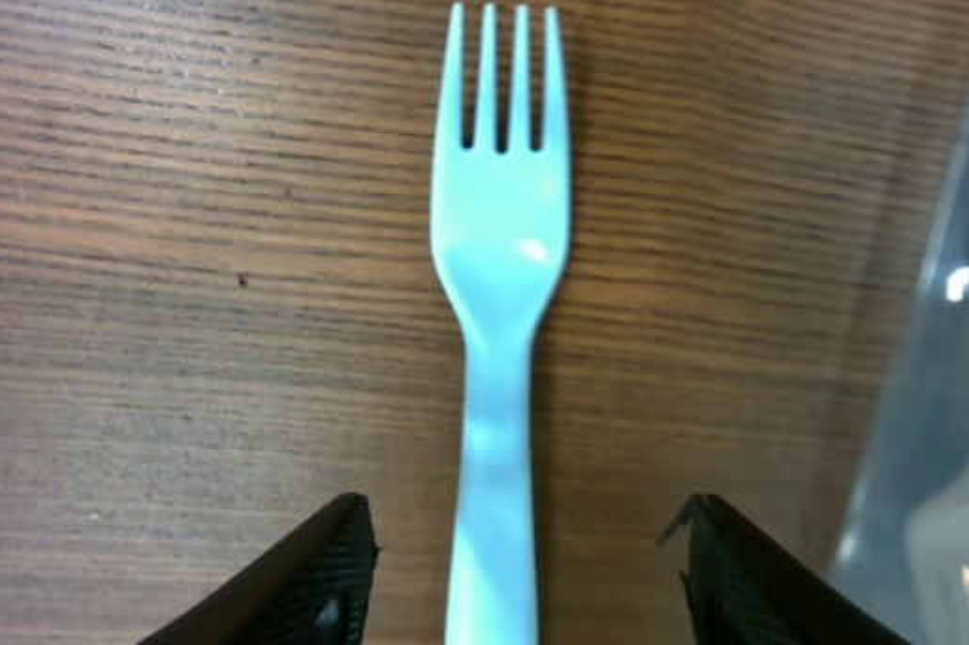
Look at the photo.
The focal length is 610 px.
How far forward must the end effector still travel before its fingertips come level with the fork at <499, 190>?
a: 2 centimetres b: 4 centimetres
-> b
Move the end effector until it points at the fork at <499, 190> — how far in each direction, sideways and vertical?
a: left 1 centimetre and down 4 centimetres b: left 1 centimetre and up 4 centimetres
-> b
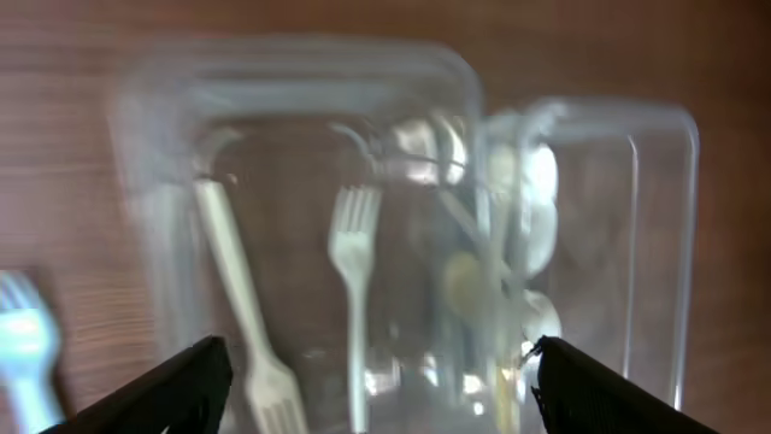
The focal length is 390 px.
How far forward must the end effector still travel before its fingertips come level with the white fork at <274, 398>?
a: 10 centimetres b: 15 centimetres
-> a
Move the end effector until it points at the white fork at <274, 398> — how far in each direction, sideways and vertical?
a: right 7 centimetres and down 14 centimetres b: left 7 centimetres and down 14 centimetres c: right 7 centimetres and up 14 centimetres d: left 7 centimetres and up 14 centimetres
-> b
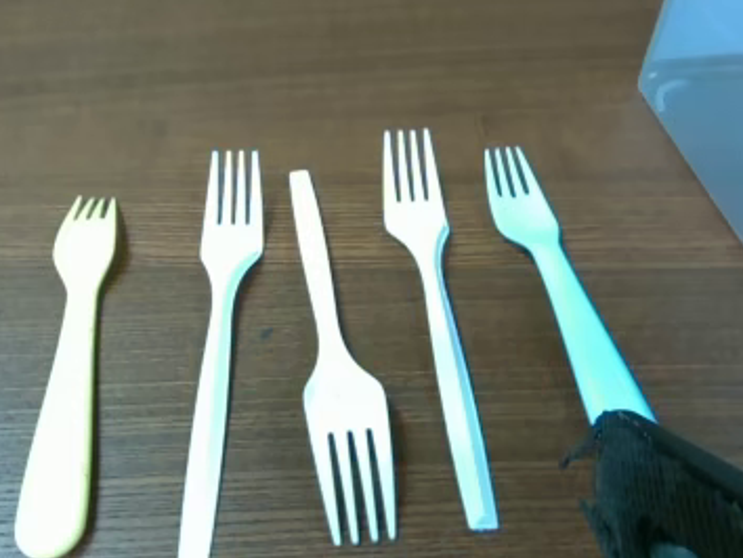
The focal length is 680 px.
How far forward must the end effector still travel before its fingertips come level with the pale utensil handle at <448, 351>?
a: 13 centimetres b: 25 centimetres
-> a
